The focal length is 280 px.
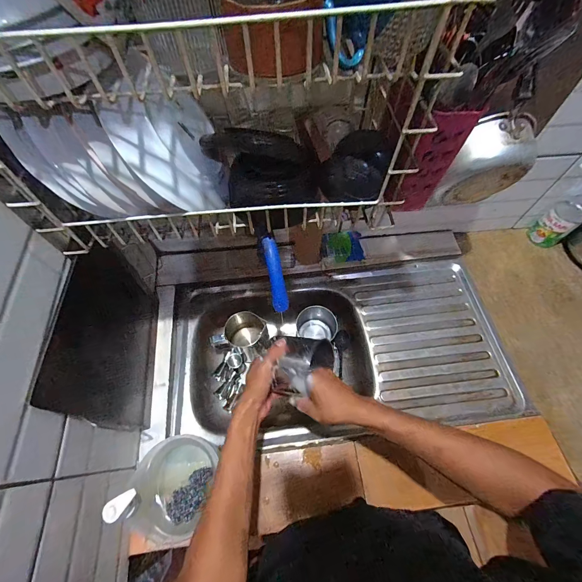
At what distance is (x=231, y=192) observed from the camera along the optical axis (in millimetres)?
430

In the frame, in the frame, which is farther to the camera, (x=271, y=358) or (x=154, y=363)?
(x=154, y=363)

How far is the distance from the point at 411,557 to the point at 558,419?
1.388 feet

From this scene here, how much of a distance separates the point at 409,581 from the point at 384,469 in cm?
14.7

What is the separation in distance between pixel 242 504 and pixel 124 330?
39.4 centimetres

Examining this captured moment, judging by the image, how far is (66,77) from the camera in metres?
0.253

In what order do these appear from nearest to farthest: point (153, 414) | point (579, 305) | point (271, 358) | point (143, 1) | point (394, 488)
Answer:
point (143, 1) < point (271, 358) < point (394, 488) < point (153, 414) < point (579, 305)

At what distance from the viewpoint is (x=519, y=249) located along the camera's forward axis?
2.536 feet

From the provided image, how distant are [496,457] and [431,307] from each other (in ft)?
1.368

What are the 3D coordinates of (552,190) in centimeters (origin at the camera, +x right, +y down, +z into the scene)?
(65.4, -25.1, 71.3)

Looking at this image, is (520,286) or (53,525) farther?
(520,286)

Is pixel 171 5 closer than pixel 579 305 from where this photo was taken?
Yes

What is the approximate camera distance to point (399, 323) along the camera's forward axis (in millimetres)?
693

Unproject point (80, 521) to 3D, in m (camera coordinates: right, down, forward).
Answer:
(-0.281, 0.307, 0.379)

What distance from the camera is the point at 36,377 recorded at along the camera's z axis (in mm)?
330

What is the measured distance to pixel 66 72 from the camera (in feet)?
0.828

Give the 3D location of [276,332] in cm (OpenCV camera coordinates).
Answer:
(-4.2, 11.8, 81.1)

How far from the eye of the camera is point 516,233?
824 mm

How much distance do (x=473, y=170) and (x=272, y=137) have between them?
34.6 centimetres

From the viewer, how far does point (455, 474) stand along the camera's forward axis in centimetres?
34.7

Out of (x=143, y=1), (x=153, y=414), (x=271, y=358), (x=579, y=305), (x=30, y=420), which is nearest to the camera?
(x=143, y=1)

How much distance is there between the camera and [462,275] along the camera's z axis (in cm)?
75.3

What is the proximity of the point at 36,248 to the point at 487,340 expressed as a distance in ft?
2.837
